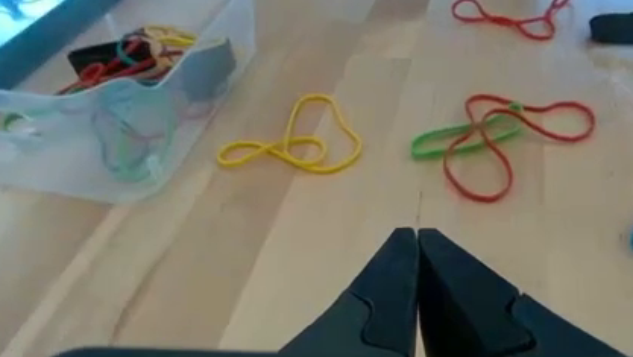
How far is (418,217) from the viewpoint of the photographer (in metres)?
0.255

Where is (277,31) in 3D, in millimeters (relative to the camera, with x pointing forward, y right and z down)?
(405, -32, -121)

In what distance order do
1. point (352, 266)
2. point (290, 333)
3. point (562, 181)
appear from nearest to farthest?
point (290, 333) → point (352, 266) → point (562, 181)

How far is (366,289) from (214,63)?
27.6 centimetres

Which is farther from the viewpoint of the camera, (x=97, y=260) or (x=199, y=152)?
(x=199, y=152)

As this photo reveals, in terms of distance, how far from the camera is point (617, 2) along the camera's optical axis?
0.397 meters

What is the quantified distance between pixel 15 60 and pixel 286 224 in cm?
27.2

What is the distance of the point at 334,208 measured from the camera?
0.265 metres

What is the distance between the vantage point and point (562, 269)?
225mm

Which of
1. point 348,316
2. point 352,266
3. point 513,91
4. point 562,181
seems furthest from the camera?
point 513,91

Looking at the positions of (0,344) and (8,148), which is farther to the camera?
(8,148)

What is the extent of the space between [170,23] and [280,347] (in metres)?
0.314

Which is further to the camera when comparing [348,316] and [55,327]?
[55,327]

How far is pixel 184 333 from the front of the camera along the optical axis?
8.76 inches

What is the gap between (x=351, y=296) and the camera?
73mm

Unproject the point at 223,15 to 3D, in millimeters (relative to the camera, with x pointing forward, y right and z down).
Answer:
(322, -59, -105)

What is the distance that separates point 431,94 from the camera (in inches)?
12.93

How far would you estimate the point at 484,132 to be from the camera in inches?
11.61

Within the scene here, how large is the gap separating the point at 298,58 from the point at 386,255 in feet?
0.992

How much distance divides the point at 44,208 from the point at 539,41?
0.354m

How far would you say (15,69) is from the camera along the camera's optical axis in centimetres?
38.5

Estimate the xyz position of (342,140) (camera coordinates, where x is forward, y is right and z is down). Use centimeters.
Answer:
(30.3, 1.6, -2.3)
